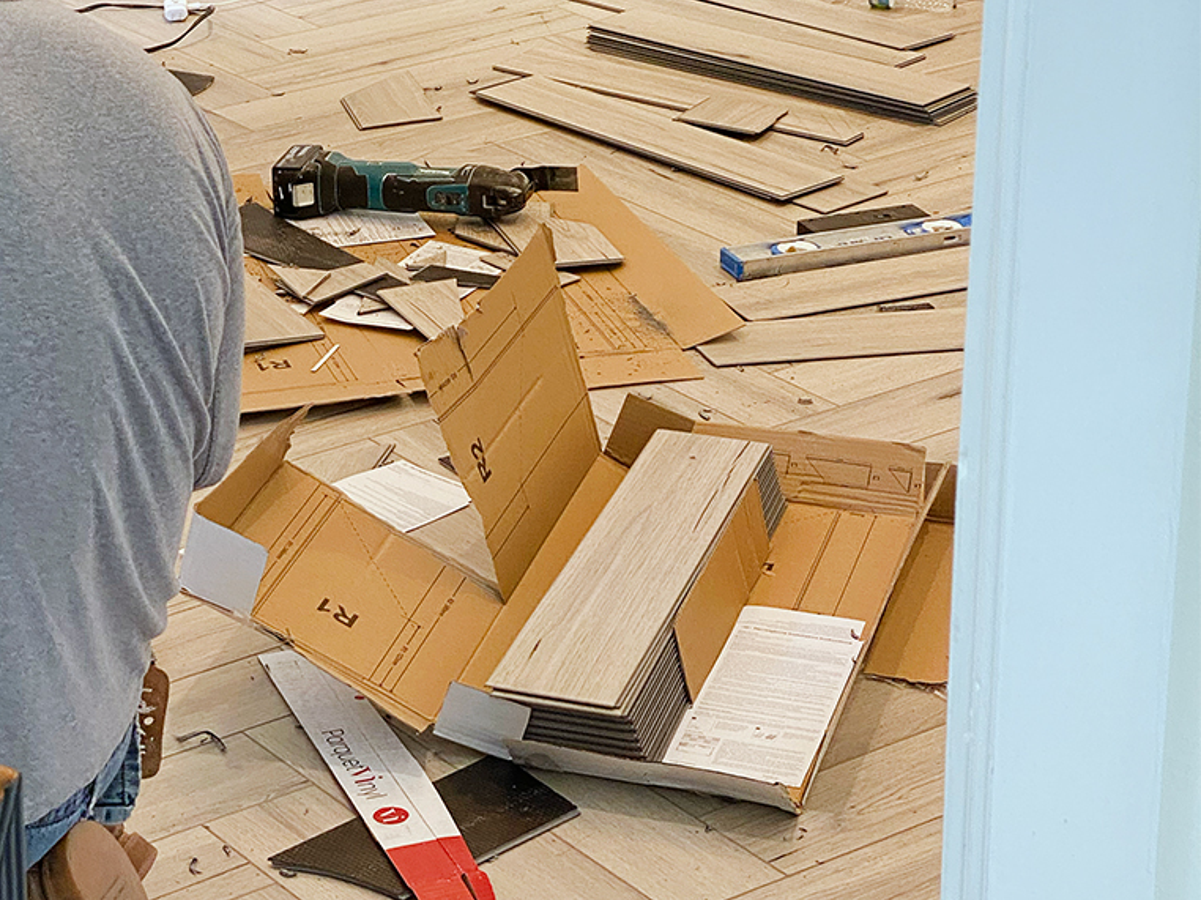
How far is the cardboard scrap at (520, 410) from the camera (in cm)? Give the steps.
Edge pixels: (546, 225), (504, 595)
True span ≈ 34.9 cm
Span in the image = sqrt((546 - 504)^2 + (595 - 225)^2) = 372 px
Focal length ≈ 2140 px
Distance = focal length * true span / span in the image = 2140 * 34.9 / 372 = 200.8 cm
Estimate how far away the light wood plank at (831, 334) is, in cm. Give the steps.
Edge pixels: (707, 359), (965, 320)
True span ≈ 32.5 cm
Span in the image = sqrt((965 - 707)^2 + (359 - 320)^2) = 261 px
Distance = focal length * true span / span in the image = 2140 * 32.5 / 261 = 266.5 cm
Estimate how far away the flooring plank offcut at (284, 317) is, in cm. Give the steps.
Edge pixels: (243, 339), (326, 339)
True span ≈ 10.2 cm
Span in the image = 326 - 243 = 83 px
Distance = focal length * true span / span in the image = 2140 * 10.2 / 83 = 263.0 cm
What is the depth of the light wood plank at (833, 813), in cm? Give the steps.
Edge pixels: (731, 835), (945, 754)
True span ≈ 19.1 cm
Span in the image = sqrt((945 - 731)^2 + (835 - 754)^2) = 229 px
Distance = focal length * true span / span in the image = 2140 * 19.1 / 229 = 178.5 cm
